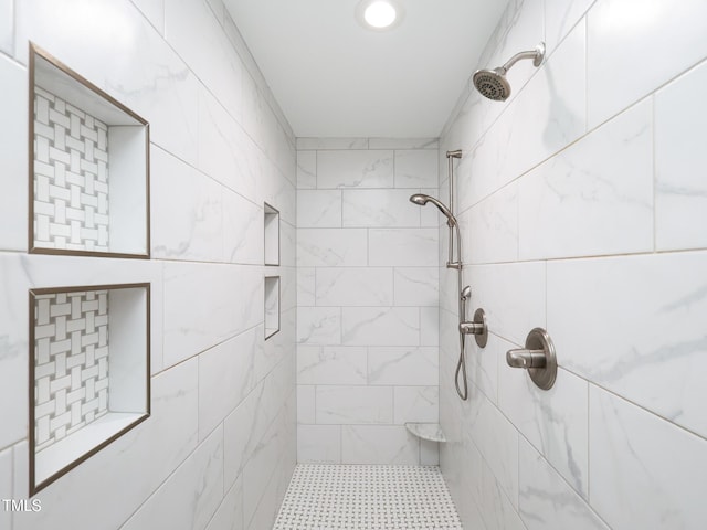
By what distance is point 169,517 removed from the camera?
0.93 metres

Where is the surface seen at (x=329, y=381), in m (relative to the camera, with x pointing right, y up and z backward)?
(-0.17, -0.84, -2.66)

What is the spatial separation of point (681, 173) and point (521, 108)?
2.27ft

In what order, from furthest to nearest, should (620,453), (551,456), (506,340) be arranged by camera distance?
(506,340) → (551,456) → (620,453)

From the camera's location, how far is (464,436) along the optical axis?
1.93 meters

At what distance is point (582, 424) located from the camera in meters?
0.84

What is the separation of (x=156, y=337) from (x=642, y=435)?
1.02 meters

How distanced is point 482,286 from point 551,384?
0.69 metres

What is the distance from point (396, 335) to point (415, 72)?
168 cm

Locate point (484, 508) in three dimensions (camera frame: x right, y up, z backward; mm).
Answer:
(565, -1051, -1592)

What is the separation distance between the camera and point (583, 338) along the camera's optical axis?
835mm

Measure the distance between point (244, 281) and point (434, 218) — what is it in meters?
1.57

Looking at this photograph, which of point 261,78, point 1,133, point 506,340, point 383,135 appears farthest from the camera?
point 383,135

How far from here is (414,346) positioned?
2.65 metres

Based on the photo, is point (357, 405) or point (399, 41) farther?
point (357, 405)

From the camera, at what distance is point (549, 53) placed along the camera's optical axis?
0.98 m

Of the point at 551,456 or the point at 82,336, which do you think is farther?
the point at 551,456

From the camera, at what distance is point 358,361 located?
266cm

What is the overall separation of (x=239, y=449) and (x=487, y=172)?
150cm

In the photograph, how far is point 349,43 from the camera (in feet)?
5.05

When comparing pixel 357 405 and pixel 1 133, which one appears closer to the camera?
pixel 1 133

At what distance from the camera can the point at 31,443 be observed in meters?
0.54

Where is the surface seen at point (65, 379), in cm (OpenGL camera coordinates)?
(-54, -22, -69)
